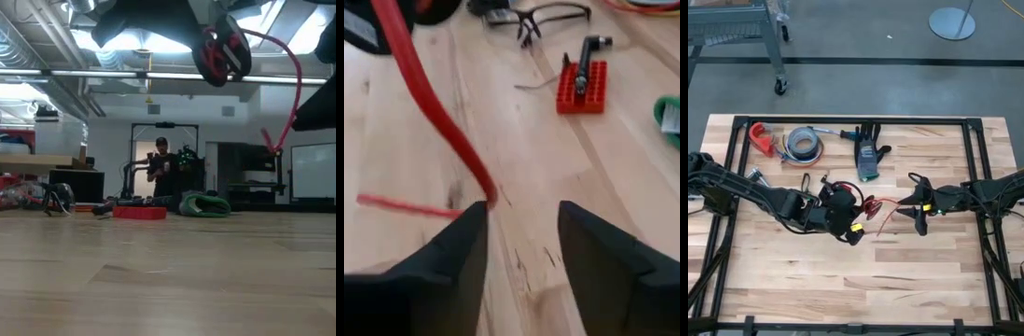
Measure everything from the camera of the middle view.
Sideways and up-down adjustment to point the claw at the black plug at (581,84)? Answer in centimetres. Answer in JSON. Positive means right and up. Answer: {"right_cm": 7.1, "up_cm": 2.7}
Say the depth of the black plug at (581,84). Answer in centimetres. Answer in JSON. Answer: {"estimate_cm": 28.3}
